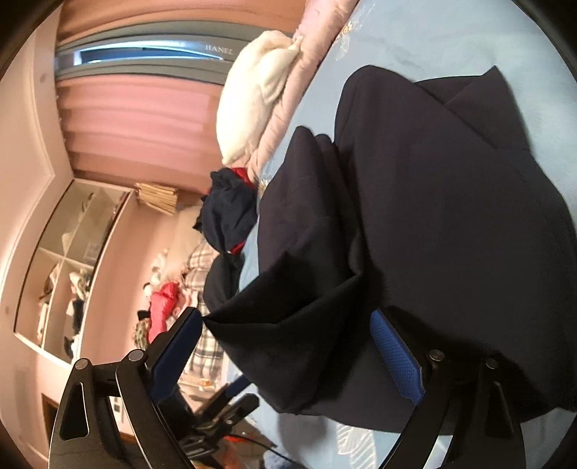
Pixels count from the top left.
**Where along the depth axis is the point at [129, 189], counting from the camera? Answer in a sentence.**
The distance from the camera to the point at [129, 189] is 141 centimetres.

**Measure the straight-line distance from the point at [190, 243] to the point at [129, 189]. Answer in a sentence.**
The distance separating the point at [190, 243] and the point at [129, 189] is roughly 76 centimetres.

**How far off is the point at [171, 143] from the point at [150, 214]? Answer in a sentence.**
distance from the point at [150, 214] to the point at [171, 143] is roughly 65 centimetres

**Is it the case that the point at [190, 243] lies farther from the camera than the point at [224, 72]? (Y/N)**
Y.

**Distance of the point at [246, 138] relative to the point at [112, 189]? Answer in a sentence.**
Measured point to point, the point at [112, 189] and the point at [246, 138] are 148 centimetres apart.

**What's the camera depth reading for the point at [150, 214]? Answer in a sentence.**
The z-distance from the camera to the point at [150, 214] is 158 centimetres.

